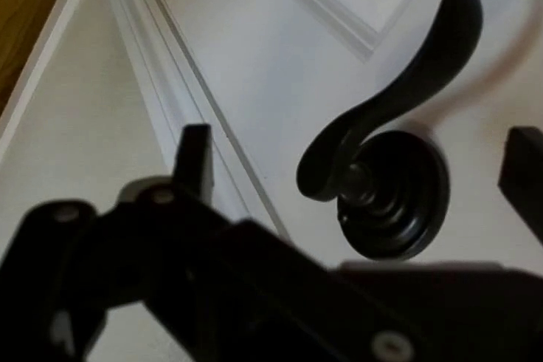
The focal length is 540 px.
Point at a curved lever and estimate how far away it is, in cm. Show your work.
Pixel: (326, 175)
Endpoints: (309, 196), (479, 0)
Size in pixels = √((479 - 309)² + (196 - 0)²) = 259 px
Physical size ≈ 10.7 cm
Depth = focal length × physical size / size in pixels = 540 × 10.7 / 259 = 22.3 cm
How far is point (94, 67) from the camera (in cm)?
78.3
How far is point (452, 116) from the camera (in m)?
0.264
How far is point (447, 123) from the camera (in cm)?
26.4
